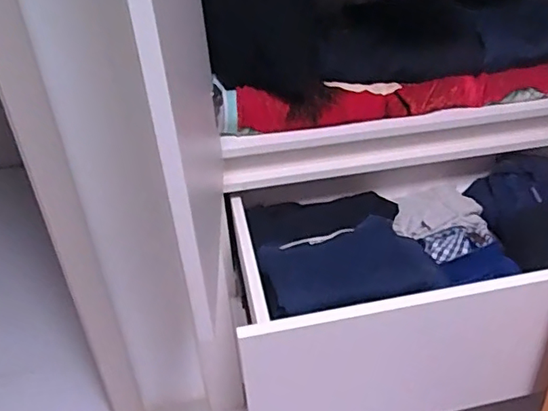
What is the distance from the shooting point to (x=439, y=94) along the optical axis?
100.5cm

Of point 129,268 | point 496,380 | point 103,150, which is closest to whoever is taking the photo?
point 496,380

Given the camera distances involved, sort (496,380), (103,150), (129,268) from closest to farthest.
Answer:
(496,380), (103,150), (129,268)

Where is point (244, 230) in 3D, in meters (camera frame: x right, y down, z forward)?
(-0.051, 0.044, 0.941)

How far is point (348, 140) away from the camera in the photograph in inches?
39.42

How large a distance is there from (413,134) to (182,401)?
79.4cm

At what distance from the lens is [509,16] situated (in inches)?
42.14

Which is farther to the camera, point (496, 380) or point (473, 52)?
point (473, 52)

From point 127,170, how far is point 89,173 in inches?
2.60

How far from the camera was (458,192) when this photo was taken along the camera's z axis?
112.5cm

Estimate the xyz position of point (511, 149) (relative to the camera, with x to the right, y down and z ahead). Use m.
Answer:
(0.502, -0.119, 1.099)

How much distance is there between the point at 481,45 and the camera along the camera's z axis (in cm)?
102.7

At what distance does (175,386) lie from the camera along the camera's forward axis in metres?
1.221

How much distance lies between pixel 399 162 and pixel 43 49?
0.645 meters

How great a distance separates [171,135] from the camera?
459mm

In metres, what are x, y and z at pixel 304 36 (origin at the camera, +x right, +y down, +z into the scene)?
(0.058, -0.316, 0.998)

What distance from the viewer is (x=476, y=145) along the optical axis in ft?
3.498

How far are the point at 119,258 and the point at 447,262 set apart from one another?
2.115 ft

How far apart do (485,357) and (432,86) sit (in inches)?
19.94

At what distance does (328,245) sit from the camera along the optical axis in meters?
0.898

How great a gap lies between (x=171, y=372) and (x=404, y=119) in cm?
75.1

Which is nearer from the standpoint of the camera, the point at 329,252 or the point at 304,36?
the point at 329,252

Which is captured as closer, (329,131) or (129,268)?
(329,131)
